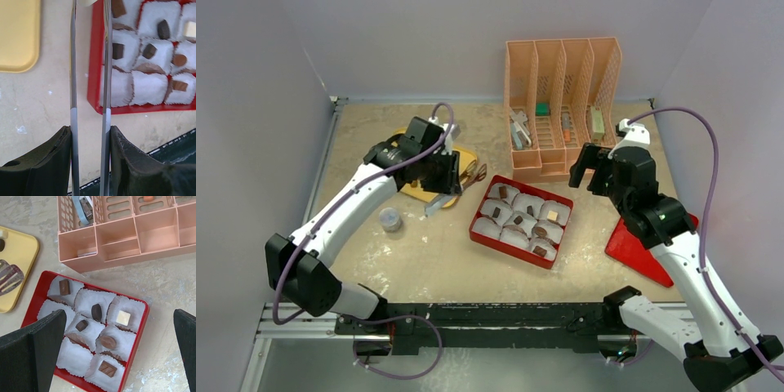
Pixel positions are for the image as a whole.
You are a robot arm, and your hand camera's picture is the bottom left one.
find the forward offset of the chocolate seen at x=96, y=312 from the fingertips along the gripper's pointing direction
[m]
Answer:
0.141 m
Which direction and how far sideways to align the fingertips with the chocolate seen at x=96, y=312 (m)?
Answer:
Left 0.052 m
